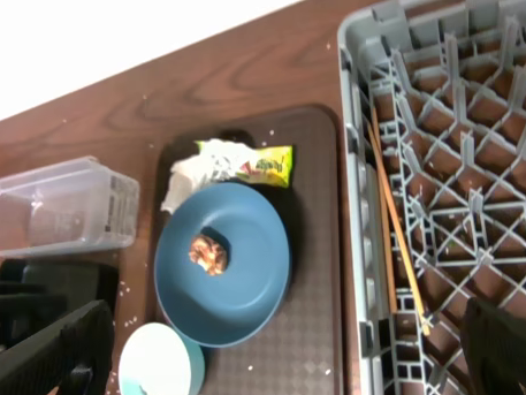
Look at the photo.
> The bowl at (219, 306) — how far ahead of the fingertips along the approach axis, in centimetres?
32.2 centimetres.
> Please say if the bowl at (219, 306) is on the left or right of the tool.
Left.
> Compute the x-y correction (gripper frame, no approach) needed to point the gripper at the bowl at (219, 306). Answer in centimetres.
Left: 9.6 centimetres, then down: 27.6 centimetres.
